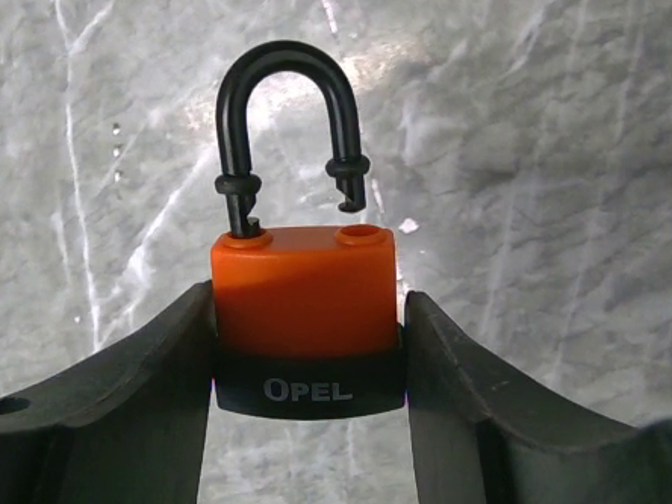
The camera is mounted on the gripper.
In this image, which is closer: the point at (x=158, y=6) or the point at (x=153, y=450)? The point at (x=153, y=450)
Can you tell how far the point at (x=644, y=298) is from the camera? 0.210 meters
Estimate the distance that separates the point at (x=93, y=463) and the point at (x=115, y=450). 0.007 meters
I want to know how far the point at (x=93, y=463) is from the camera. 0.070 meters
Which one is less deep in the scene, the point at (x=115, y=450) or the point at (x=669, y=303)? The point at (x=115, y=450)
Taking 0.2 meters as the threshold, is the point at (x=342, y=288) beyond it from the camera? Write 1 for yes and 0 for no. 0
